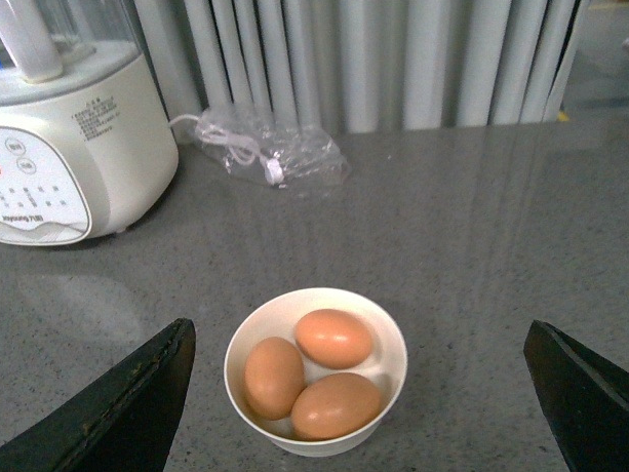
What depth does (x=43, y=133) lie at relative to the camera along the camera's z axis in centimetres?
35.1

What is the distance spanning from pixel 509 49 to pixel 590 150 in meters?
0.172

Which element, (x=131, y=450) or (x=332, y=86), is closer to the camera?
(x=131, y=450)

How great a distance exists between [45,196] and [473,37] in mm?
548

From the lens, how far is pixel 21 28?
0.334m

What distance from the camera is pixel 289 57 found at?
0.562 meters

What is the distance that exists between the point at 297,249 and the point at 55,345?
0.228 meters

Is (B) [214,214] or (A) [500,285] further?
(B) [214,214]

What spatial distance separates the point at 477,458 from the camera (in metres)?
0.244

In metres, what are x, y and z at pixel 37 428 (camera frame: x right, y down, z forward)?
(-0.044, 0.030, 0.064)

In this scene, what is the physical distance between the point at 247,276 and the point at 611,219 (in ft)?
1.221

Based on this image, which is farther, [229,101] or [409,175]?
[229,101]

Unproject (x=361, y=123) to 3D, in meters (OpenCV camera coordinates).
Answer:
(0.072, -0.172, 0.627)

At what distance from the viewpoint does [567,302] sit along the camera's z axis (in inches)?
13.14

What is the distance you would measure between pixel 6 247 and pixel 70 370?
22.9 centimetres

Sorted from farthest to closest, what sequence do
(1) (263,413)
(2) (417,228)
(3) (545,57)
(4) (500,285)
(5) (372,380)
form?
(3) (545,57), (2) (417,228), (4) (500,285), (5) (372,380), (1) (263,413)

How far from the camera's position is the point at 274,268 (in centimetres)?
39.8

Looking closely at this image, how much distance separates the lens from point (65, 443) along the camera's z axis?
61 millimetres

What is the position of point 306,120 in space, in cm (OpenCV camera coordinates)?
(-1.2, -17.3, 61.5)

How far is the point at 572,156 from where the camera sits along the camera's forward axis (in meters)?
0.516

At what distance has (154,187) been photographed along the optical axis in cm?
46.3

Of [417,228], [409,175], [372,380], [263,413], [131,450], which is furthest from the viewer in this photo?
[409,175]

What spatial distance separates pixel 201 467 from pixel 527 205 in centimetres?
40.2
